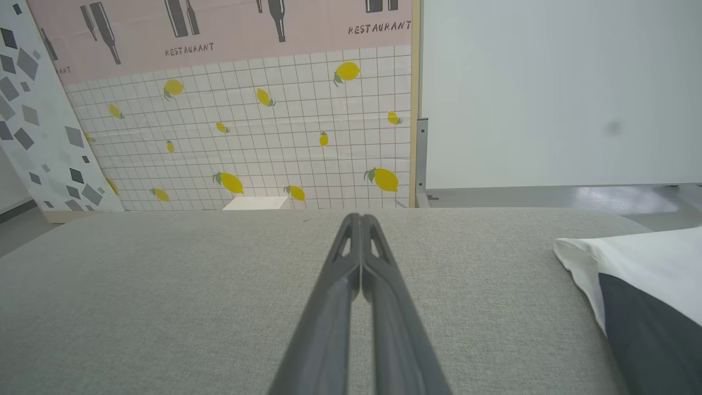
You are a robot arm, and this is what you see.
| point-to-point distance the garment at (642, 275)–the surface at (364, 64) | 707 mm |
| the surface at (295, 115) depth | 836 mm |
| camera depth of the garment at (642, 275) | 221 mm |
